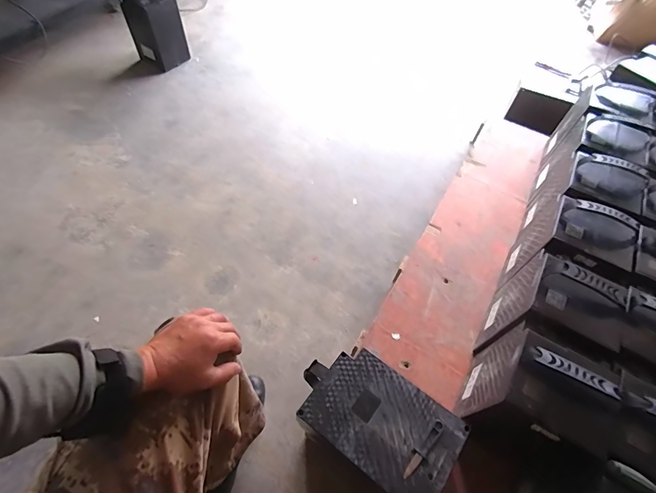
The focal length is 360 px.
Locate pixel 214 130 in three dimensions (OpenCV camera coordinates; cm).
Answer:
(-43.5, -44.7, 138.4)

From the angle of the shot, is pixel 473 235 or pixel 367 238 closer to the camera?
pixel 473 235

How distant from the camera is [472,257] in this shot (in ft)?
3.294

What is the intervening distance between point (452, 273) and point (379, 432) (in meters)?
0.490

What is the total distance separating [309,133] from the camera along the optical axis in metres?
1.413

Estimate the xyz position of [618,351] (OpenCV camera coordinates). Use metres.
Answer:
(0.489, 0.175, 0.619)

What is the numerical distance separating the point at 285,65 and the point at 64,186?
3.526ft

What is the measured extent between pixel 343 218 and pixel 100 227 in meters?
0.763

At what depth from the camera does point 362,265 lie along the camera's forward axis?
110.8 cm

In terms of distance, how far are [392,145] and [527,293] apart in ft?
2.864

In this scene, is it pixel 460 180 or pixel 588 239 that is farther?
pixel 460 180

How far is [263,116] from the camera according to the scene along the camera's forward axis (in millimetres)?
1456

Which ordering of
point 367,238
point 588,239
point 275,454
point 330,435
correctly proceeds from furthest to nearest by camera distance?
point 367,238 → point 275,454 → point 588,239 → point 330,435

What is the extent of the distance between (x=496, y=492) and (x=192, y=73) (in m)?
1.741

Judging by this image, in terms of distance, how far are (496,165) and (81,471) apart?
4.213 feet

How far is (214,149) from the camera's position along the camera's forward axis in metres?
1.333

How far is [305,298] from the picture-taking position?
1045 mm

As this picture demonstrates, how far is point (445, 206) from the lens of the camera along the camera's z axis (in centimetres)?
110.0

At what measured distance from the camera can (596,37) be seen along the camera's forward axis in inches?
72.36

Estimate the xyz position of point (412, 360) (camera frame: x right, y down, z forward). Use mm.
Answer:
(198, 267, 857)

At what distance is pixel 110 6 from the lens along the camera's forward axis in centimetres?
169.5

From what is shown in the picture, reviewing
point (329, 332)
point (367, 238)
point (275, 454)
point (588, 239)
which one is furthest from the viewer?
point (367, 238)

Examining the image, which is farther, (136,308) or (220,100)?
(220,100)
